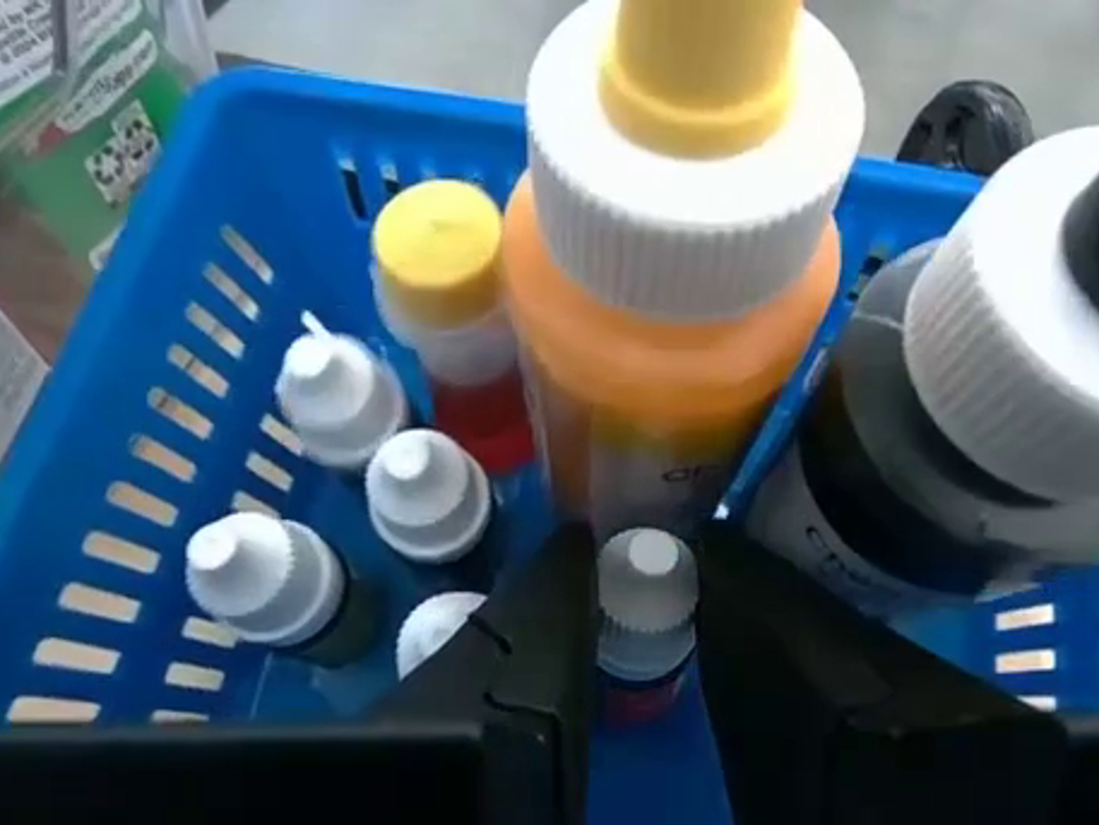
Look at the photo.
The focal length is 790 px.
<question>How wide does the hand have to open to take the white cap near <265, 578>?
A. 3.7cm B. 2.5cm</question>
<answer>B.</answer>
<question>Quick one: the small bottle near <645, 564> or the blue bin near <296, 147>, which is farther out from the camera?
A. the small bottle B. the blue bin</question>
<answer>B.</answer>
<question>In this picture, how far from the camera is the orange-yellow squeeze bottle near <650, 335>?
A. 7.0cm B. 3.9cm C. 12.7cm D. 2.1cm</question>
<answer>A.</answer>
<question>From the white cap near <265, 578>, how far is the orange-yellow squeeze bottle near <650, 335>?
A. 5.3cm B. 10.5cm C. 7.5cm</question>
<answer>C.</answer>
